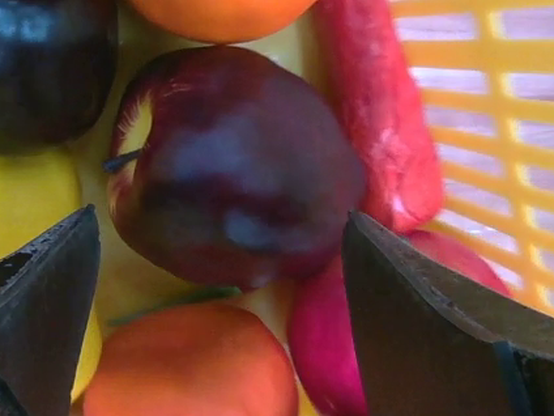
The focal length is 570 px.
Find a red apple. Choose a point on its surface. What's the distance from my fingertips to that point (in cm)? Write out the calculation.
Where the fingertips would meet: pixel (220, 223), depth ≈ 14.9 cm
Red apple: pixel (237, 185), depth ≈ 14.9 cm
Forward = object depth − fingertip depth = 14.9 − 14.9 = 0.0 cm
Right of the fingertips ≈ 0.4 cm
Down from the fingertips ≈ -1.0 cm
Distance = √(forward² + right² + down²) = √(0.0² + 0.4² + (-1.0)²) = 1.1 cm
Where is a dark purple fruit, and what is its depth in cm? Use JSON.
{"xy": [5, 46], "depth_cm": 13.7}
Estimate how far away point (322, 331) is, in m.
0.181
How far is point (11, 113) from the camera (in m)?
0.148
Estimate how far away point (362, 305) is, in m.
0.126
